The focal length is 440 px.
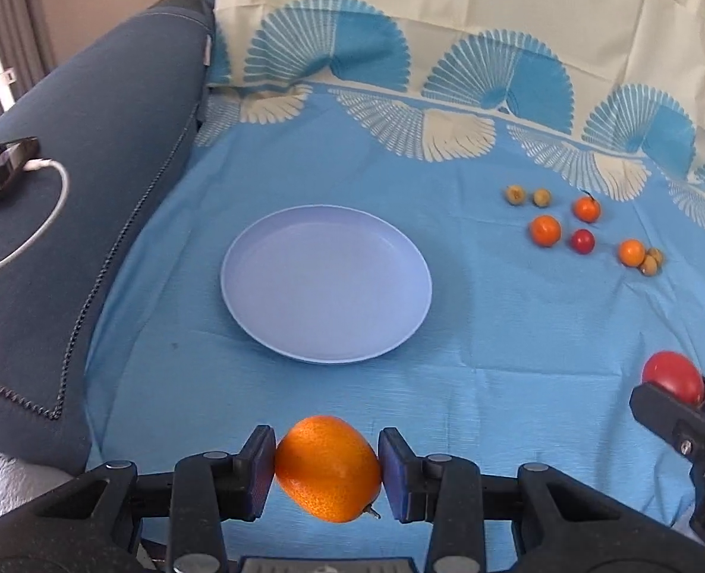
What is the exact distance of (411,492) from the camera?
9.6cm

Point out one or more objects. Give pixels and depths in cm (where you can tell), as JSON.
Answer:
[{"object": "pale blue plate", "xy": [247, 290], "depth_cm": 39.7}, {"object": "white cable", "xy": [15, 254]}, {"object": "orange", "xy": [329, 468], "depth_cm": 12.6}]

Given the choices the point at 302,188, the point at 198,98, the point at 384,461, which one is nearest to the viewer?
the point at 384,461

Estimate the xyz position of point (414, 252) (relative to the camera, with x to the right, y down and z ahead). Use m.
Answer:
(0.062, -0.034, 0.437)

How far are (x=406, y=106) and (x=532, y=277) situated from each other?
34.1cm

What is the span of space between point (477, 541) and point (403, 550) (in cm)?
25.5

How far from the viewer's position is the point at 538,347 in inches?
15.89

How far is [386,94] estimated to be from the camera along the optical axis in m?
0.647

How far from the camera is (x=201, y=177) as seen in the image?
1.620ft

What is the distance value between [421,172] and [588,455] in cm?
39.4

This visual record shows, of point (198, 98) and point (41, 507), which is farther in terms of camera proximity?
point (198, 98)

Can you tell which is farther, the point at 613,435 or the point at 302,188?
the point at 302,188

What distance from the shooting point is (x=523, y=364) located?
388mm

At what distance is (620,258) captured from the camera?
0.510 meters

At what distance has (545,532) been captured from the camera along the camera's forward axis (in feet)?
0.208

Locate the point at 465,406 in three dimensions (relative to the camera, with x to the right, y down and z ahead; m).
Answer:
(0.096, 0.100, 0.355)

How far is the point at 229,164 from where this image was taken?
20.61 inches

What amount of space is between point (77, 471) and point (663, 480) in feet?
1.666
